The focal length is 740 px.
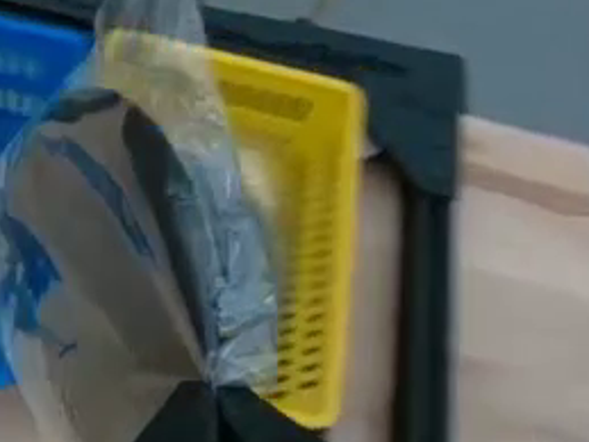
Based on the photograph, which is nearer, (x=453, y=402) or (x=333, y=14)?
(x=453, y=402)

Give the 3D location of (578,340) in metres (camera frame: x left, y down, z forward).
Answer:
(-0.139, 0.061, 0.401)

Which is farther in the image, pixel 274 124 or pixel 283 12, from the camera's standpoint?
pixel 283 12

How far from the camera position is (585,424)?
382mm

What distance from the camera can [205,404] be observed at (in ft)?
0.301

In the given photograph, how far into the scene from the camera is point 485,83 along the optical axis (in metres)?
1.645

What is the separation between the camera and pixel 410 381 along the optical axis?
34.1 centimetres

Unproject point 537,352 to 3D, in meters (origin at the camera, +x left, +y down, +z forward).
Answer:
(-0.117, 0.066, 0.389)

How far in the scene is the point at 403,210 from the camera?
38.3cm

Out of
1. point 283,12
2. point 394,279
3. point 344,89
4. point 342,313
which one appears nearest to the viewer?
point 342,313

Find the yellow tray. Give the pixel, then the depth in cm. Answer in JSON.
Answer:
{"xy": [308, 190], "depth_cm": 35.2}

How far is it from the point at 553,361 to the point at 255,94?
7.78 inches

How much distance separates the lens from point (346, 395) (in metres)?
0.341

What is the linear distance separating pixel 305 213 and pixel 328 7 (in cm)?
131.7

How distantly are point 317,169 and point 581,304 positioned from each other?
0.162 m

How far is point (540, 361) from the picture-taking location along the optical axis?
388 mm

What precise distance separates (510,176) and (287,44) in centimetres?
14.0

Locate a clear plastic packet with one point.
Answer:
(130,213)

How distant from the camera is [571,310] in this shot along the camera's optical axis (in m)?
0.407
